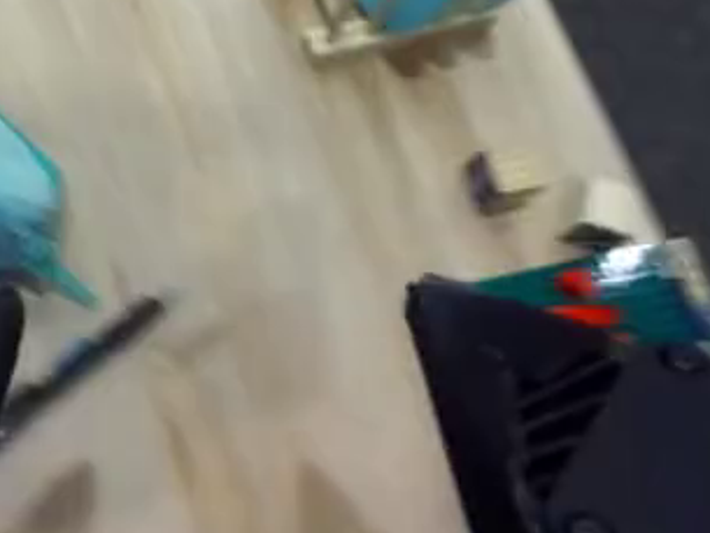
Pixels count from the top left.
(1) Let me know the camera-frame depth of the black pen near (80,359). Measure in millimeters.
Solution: approx. 407 mm
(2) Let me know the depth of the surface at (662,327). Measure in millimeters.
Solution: approx. 513 mm
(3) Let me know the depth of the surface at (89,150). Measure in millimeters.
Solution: approx. 448 mm
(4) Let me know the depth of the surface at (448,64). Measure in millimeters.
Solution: approx. 536 mm
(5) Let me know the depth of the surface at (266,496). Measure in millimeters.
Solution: approx. 423 mm
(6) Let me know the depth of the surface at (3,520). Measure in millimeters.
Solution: approx. 379 mm
